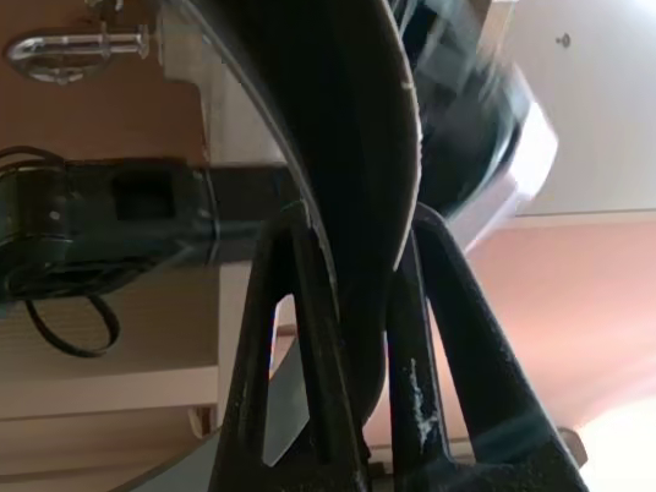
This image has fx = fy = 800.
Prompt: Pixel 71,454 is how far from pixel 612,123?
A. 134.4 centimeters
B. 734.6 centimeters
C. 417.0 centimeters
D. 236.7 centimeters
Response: A

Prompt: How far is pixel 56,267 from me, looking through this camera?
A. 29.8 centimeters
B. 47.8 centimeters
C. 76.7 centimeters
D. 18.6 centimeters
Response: B

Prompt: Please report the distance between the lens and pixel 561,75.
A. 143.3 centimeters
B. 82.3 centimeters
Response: A

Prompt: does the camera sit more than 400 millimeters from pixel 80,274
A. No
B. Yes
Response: B

